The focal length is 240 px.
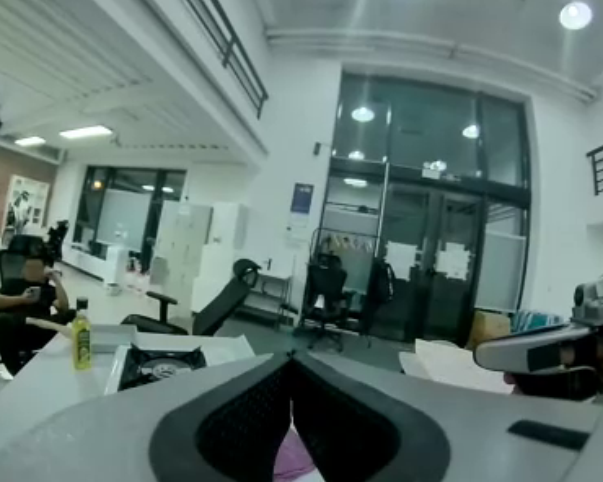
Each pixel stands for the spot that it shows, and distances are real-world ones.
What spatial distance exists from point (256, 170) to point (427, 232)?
2.85 m

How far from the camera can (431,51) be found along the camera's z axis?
3.26 m

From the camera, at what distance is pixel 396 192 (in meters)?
3.71

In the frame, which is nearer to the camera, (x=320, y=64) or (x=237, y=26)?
(x=237, y=26)

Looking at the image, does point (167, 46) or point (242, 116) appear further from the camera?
point (242, 116)

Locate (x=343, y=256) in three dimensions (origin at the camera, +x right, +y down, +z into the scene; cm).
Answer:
(61.8, 23.1, 365.0)

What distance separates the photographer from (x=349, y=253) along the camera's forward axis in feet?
11.97

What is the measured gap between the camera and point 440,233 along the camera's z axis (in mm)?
3595

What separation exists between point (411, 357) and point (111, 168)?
6.26 m

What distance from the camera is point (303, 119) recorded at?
378.3 centimetres

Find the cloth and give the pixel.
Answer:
(295, 463)

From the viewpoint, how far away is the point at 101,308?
286.3 centimetres

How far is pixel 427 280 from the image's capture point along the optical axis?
3560mm

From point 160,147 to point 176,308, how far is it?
3.02 meters

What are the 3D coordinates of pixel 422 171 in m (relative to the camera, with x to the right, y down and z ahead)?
(1.933, -1.085, 3.653)

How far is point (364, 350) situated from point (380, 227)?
1791mm

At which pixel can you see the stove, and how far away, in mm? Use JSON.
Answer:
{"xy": [162, 363], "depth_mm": 533}

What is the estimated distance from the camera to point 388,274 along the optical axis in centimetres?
334.5
